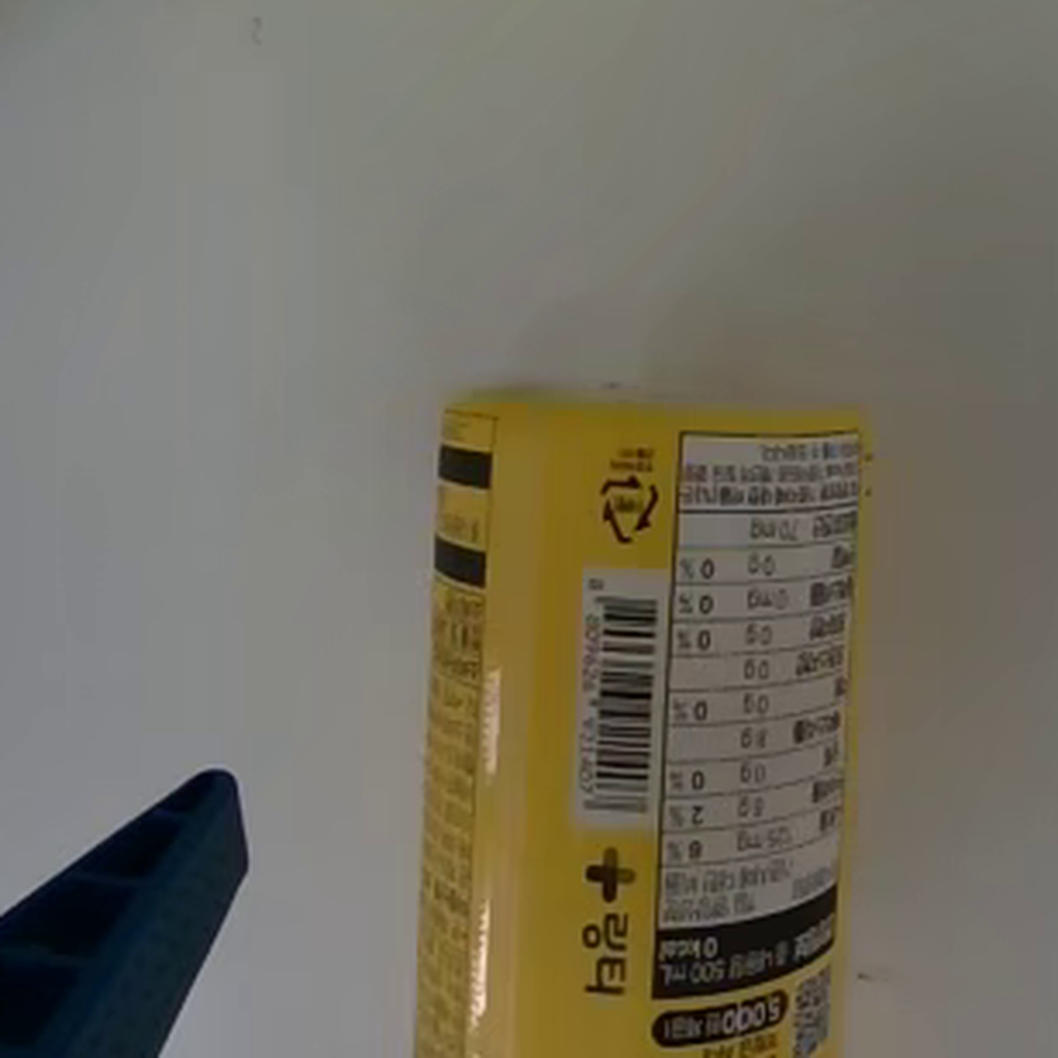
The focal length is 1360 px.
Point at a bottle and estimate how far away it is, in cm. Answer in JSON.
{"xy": [639, 921], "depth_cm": 17.3}
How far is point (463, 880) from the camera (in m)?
0.181
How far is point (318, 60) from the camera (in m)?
0.255
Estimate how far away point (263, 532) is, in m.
0.257
